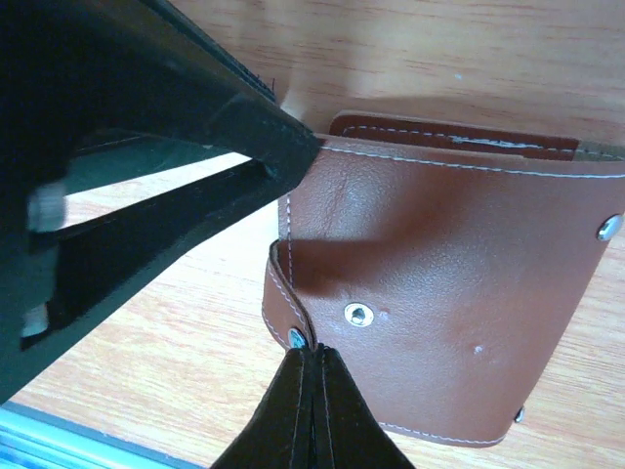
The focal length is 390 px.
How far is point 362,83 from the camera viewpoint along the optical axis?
9.4 cm

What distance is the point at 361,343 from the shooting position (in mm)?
118

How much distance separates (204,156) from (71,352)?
0.172 metres

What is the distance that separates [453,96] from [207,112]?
63mm

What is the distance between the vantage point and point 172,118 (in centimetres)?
4.6

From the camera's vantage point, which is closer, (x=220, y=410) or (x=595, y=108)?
(x=595, y=108)

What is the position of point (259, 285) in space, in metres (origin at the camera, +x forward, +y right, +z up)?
(0.141, -0.019, -0.020)

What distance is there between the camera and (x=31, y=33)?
28 millimetres

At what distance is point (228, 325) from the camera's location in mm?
159

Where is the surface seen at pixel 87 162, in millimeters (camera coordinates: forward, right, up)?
(83, -48, 15)

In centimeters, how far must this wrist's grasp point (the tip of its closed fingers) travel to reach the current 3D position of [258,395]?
10.0

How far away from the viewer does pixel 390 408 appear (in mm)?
130

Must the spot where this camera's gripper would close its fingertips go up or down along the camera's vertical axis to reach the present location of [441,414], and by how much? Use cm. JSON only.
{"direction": "down", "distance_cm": 2.6}

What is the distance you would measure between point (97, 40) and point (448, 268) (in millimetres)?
88

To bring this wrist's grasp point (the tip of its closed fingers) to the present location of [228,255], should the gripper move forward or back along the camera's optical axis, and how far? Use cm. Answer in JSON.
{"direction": "forward", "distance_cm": 4.2}

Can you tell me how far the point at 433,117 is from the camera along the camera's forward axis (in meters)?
0.094

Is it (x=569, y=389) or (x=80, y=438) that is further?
(x=80, y=438)

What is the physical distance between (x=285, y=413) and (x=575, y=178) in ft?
0.241

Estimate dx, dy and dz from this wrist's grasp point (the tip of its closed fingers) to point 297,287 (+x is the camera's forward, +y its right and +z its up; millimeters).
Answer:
(20, -4, 17)

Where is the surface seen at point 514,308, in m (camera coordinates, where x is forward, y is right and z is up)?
(0.098, 0.053, -0.020)

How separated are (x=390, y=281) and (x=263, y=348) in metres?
0.079

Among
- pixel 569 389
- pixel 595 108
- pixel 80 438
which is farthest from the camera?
pixel 80 438

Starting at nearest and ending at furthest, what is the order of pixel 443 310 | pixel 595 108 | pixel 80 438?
pixel 595 108, pixel 443 310, pixel 80 438

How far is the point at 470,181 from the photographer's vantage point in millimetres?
84

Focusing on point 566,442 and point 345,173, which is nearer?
point 345,173

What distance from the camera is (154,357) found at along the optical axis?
18.8 centimetres

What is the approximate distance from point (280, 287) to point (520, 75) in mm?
74
